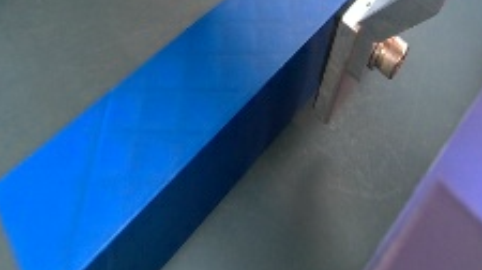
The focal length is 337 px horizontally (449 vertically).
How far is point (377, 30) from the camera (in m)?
0.111
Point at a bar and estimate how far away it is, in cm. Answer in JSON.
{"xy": [200, 136], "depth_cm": 10.9}
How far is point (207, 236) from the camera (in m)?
0.130
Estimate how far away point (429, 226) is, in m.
0.062
